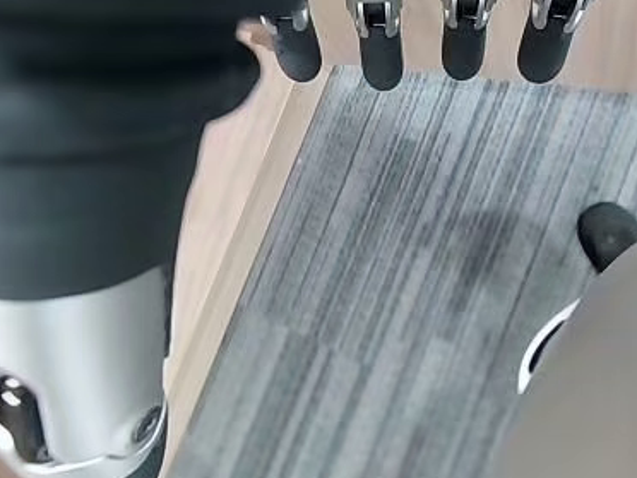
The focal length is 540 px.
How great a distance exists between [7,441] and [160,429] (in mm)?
25

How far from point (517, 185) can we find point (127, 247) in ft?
2.00

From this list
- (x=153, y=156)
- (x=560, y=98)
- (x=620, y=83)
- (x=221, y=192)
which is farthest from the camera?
(x=221, y=192)

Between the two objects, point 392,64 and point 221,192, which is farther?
point 221,192

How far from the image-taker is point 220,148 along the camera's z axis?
0.68 metres

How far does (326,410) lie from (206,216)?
0.28 metres

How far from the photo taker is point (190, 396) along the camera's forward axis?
717mm

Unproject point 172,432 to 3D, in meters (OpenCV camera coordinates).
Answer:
(-0.184, 0.243, 0.719)

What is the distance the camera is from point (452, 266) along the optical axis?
635 mm

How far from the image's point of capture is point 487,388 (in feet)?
2.01

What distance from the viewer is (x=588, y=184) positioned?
1.936 feet

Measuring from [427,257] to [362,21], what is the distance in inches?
20.20

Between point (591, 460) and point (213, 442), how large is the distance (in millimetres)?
619

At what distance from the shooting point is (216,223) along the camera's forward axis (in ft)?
2.23

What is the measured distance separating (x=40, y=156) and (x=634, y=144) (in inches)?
25.71

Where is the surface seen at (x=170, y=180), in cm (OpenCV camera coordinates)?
(-1.8, -0.7, 6.7)

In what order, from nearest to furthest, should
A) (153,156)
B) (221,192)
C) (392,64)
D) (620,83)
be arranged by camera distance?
(153,156) → (392,64) → (620,83) → (221,192)

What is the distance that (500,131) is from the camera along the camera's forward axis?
2.056 feet

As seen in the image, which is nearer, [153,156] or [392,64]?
[153,156]

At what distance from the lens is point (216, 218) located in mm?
679

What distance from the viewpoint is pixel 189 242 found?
0.69 m

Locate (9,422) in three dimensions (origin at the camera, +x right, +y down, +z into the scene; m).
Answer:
(-0.040, 0.024, 0.075)

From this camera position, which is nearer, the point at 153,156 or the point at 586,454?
the point at 153,156
